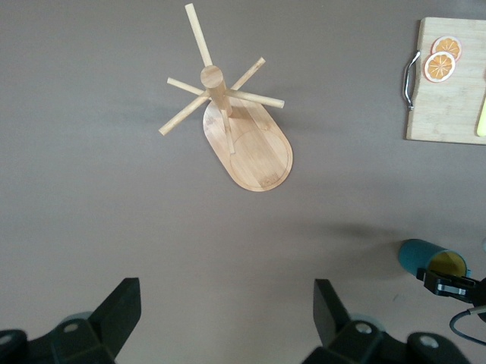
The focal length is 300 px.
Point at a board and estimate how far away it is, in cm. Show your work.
Position in the image: (444, 115)
Edge pixels: (445, 142), (453, 19)
Size in pixels = sqrt((453 - 445)^2 + (142 - 19)^2) = 123 px
True size ≈ 23.8 cm
Depth = focal length * true size / size in pixels = 300 * 23.8 / 123 = 58.0 cm
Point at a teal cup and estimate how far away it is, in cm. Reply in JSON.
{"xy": [418, 253], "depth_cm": 58.1}
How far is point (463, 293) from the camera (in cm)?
44.6
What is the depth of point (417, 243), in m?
0.61
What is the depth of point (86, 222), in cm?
62.6
